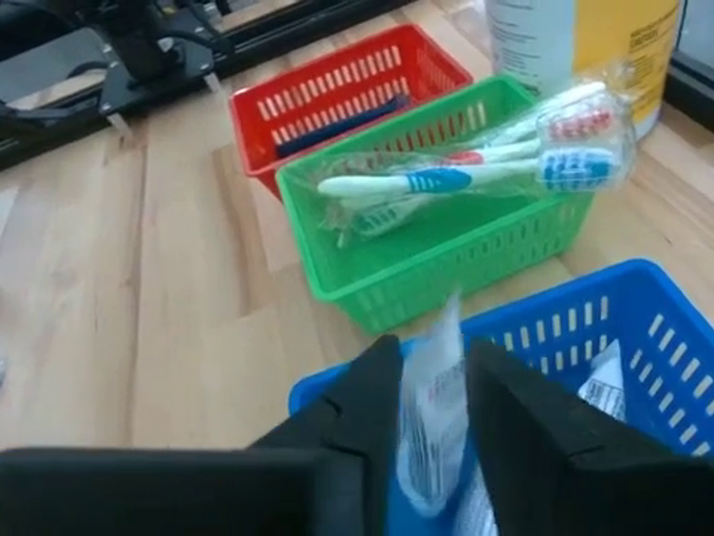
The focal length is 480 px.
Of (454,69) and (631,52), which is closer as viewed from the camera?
(631,52)

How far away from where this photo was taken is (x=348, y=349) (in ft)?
0.867

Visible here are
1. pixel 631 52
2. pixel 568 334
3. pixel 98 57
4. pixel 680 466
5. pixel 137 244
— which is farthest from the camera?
pixel 98 57

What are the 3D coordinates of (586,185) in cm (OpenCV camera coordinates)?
(10.2, -3.7, 20.7)

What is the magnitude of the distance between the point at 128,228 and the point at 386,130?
9.18 inches

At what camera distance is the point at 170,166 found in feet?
1.459

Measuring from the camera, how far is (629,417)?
0.645ft

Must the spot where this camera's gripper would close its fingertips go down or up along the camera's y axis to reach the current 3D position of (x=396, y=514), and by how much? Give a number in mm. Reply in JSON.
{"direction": "down", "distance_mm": 84}

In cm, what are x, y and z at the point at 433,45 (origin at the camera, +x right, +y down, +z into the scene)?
(5.3, -15.3, 32.9)

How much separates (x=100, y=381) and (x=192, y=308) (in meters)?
0.068

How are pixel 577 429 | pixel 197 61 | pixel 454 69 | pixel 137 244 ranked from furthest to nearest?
pixel 197 61 → pixel 137 244 → pixel 454 69 → pixel 577 429

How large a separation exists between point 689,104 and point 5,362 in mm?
483

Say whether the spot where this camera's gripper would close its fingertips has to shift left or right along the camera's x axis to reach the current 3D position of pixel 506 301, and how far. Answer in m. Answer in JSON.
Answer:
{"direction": "right", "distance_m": 0.061}

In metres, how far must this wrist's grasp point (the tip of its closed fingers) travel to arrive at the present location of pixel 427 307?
0.150

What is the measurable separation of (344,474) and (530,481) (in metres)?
0.032

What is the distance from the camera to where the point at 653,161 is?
0.927 feet

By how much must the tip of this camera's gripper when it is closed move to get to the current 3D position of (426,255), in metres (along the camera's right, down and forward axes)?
(0.013, -0.025, 0.110)

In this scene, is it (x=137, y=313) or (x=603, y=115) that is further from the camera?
(x=137, y=313)

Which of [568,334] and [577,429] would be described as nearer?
[577,429]

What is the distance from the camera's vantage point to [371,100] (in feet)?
1.283

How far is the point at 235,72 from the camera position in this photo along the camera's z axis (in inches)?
20.71

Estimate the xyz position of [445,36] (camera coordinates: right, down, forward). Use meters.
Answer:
(0.085, -0.220, 0.454)

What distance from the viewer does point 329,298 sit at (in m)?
0.217

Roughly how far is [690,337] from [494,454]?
0.123 m

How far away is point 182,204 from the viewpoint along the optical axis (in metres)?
0.400

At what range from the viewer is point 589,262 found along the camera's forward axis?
252 millimetres

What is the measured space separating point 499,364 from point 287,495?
0.060 m
